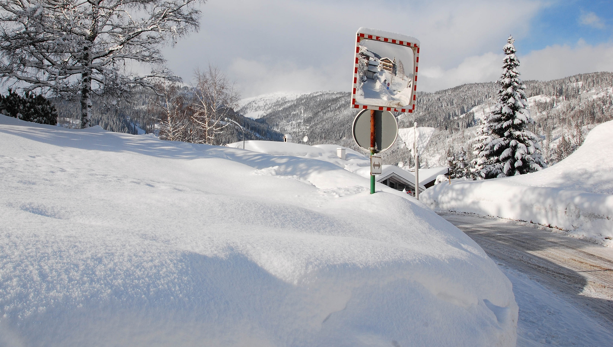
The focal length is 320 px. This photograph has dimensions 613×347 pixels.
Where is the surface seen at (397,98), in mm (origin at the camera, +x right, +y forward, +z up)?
(1480, 5144, 1207)

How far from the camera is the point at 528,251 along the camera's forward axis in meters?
6.98

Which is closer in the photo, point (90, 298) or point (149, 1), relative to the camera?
point (90, 298)

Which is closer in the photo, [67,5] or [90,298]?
[90,298]

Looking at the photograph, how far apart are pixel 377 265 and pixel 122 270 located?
5.88 ft

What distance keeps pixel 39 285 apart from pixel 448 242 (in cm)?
377

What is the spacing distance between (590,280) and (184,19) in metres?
16.0

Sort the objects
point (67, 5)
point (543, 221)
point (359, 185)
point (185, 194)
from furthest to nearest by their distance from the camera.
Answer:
point (67, 5)
point (543, 221)
point (359, 185)
point (185, 194)

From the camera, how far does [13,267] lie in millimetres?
1779

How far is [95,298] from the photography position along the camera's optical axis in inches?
67.6

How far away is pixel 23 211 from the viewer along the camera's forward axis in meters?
2.72

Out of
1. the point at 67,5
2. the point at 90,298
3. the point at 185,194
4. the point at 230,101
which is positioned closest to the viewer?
the point at 90,298

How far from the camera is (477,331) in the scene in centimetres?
254

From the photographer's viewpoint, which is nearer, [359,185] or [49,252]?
[49,252]

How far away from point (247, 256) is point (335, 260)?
67cm

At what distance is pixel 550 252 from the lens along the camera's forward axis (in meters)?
6.94

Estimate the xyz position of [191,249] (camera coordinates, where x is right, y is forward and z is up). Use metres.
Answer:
(-0.85, 2.34, -0.56)

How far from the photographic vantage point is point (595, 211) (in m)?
8.32

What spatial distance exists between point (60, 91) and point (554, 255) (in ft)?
57.4

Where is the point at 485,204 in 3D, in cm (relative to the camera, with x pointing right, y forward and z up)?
(752, 1337, -132)

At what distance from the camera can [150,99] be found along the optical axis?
81.2 feet

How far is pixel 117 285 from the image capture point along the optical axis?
5.97 feet

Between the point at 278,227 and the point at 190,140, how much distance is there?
29165 mm
